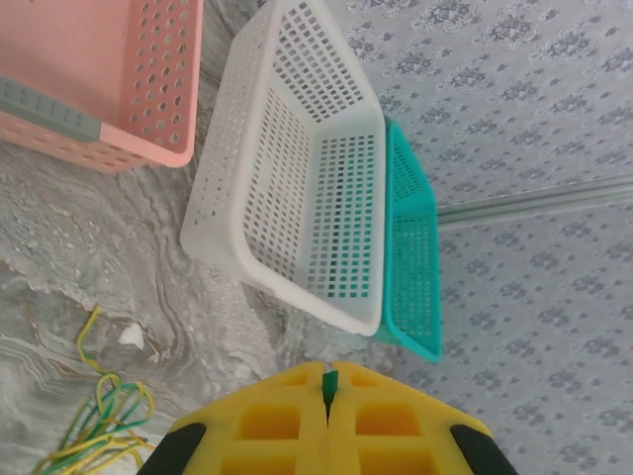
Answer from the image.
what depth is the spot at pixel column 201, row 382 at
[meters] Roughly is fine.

0.35 m.

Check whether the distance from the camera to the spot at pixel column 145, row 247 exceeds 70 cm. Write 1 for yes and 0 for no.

0

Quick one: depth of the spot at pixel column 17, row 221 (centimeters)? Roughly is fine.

24 cm.

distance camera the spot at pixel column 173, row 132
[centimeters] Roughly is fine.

27 cm.

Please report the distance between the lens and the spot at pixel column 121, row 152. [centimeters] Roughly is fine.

24 cm.

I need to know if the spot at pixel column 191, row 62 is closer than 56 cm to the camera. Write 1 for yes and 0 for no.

1

